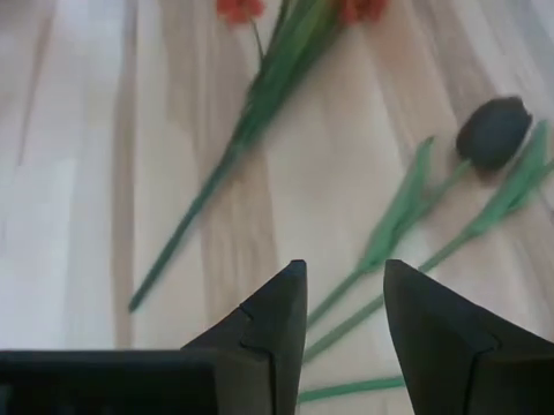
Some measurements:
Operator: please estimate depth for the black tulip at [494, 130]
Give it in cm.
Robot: 20.5 cm
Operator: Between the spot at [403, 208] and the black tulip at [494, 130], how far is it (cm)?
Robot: 6.8 cm
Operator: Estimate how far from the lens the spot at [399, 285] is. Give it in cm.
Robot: 8.8 cm
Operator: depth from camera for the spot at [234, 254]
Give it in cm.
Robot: 23.0 cm
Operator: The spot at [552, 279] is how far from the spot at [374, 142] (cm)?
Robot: 13.2 cm
